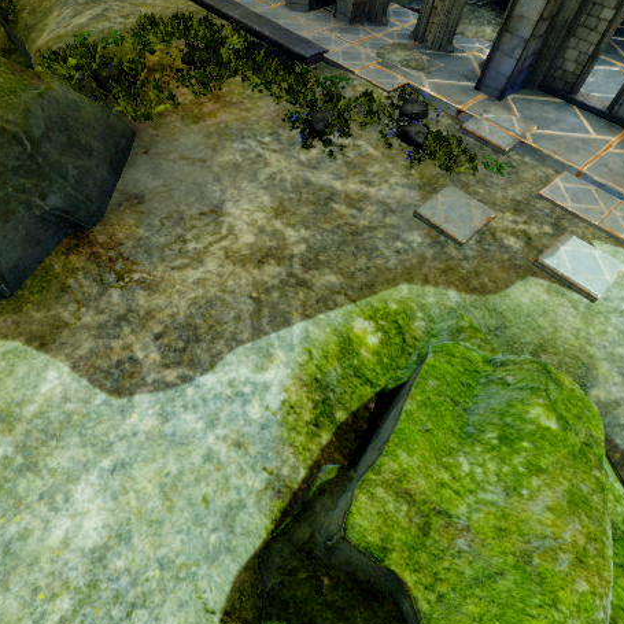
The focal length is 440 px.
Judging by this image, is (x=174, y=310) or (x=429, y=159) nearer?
(x=174, y=310)

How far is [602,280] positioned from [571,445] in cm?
374

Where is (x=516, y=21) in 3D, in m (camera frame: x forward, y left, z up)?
(8.95, -4.18, 6.02)

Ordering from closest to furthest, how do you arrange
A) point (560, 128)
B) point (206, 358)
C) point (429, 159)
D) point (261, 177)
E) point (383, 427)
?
point (383, 427), point (206, 358), point (261, 177), point (429, 159), point (560, 128)

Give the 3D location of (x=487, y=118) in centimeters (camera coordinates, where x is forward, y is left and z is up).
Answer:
(943, -373, 418)

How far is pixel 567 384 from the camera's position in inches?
201

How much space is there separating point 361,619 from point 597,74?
13.0 meters

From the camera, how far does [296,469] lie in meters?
5.36

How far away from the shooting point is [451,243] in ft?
24.7

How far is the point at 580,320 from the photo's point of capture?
676 cm

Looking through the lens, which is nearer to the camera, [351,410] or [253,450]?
[253,450]

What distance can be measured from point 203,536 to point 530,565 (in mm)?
3045

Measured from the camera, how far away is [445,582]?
3758mm

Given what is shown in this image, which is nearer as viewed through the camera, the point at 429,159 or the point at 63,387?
the point at 63,387

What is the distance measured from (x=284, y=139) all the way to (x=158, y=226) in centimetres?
347

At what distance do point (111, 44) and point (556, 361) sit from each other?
11.1 metres

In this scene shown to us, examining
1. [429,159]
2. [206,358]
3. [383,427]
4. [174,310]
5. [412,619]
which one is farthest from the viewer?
[429,159]

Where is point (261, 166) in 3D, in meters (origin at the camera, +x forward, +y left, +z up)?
(8.42, 1.02, 2.89)

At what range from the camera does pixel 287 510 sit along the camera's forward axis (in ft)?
16.8

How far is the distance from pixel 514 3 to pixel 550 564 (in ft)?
32.6

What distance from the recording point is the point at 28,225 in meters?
6.17

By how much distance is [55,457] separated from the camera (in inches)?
196

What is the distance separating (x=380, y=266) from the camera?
723cm
